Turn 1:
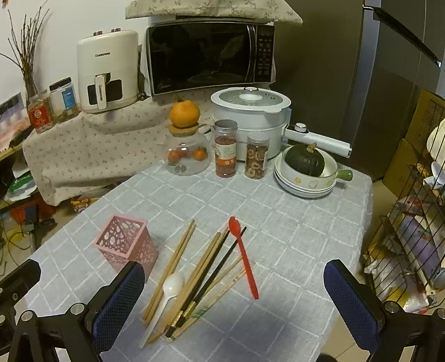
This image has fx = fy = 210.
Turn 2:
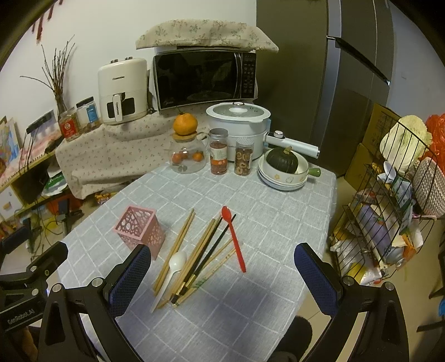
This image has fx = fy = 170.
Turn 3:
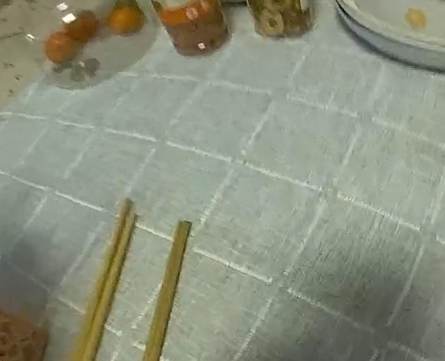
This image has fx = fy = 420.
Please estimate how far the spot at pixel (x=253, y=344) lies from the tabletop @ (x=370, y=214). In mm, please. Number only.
110
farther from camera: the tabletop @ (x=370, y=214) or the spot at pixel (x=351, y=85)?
spot at pixel (x=351, y=85)
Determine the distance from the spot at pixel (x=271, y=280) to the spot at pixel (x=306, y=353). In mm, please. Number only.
50
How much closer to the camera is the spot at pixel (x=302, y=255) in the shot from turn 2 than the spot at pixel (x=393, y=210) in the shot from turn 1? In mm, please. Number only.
372
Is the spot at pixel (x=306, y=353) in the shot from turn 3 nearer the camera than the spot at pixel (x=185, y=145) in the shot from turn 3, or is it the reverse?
spot at pixel (x=306, y=353) in the shot from turn 3
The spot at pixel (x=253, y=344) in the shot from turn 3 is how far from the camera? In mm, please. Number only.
226
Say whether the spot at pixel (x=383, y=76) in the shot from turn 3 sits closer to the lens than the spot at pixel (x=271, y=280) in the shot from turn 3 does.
No
